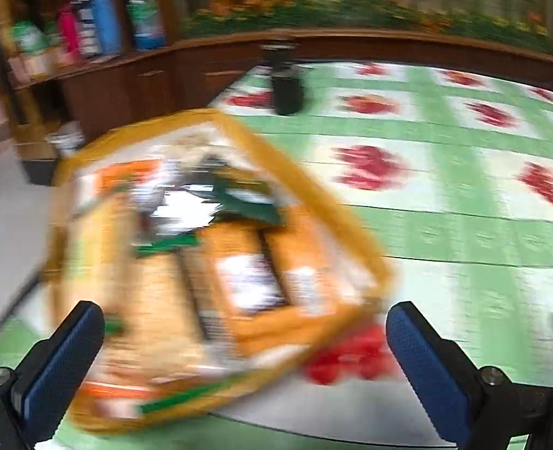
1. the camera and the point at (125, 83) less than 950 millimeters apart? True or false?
False.
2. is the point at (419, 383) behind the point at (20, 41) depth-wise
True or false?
False.
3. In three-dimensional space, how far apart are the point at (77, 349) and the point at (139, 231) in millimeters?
152 millimeters.
